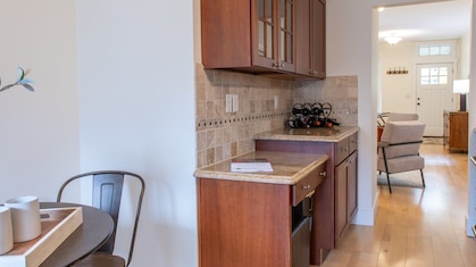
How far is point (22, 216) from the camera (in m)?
1.032
